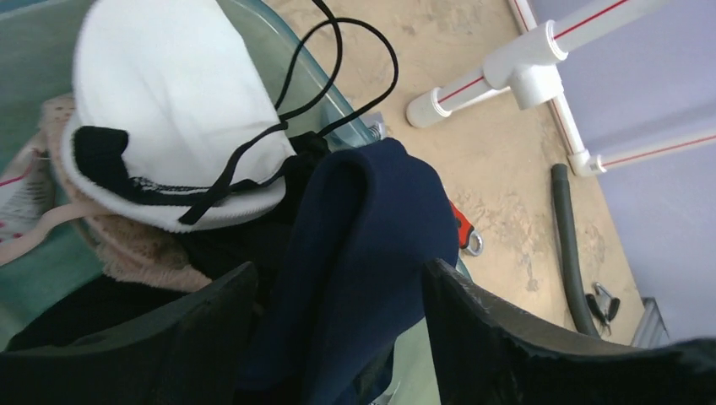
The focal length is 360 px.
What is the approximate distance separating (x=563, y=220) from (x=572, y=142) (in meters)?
0.167

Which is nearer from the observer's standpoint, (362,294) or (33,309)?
(362,294)

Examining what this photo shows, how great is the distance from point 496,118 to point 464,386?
0.496m

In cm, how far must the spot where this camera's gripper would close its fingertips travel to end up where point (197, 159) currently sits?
9.5

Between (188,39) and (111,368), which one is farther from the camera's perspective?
(188,39)

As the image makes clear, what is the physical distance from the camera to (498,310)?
0.094 meters

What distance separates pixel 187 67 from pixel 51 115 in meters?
0.069

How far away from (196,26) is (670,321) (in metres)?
0.999

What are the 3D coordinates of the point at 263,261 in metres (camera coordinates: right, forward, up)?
(-0.052, 0.189, -0.029)

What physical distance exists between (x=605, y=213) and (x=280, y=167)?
0.732m

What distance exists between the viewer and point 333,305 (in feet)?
0.410

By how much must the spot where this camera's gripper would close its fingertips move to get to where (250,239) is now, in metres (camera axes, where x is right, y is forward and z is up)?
(-0.053, 0.047, 0.007)

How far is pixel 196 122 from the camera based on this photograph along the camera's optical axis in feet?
0.628

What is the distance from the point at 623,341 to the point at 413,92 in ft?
2.008

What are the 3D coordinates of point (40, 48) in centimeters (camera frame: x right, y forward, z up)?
(-15.6, 17.4, 7.6)

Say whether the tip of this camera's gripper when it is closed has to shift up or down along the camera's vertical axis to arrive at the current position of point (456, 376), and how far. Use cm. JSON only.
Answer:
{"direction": "down", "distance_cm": 3.0}

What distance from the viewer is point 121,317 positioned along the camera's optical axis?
184mm

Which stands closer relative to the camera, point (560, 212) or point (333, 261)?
point (333, 261)

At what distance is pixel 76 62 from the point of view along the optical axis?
6.32 inches

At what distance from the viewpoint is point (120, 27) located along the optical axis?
0.178m

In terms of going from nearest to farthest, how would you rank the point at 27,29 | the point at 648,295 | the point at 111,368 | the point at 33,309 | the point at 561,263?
the point at 111,368, the point at 27,29, the point at 33,309, the point at 561,263, the point at 648,295

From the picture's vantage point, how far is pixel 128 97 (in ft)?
0.558

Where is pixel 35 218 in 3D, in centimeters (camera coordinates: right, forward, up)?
(-16.5, 18.0, -0.7)

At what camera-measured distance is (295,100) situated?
257mm

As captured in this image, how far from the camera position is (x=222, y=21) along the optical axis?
8.68 inches

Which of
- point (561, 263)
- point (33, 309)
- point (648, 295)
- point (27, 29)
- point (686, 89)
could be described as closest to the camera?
point (27, 29)

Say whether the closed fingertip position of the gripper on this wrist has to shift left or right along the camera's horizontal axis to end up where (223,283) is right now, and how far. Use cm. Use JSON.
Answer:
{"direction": "left", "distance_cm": 3.8}
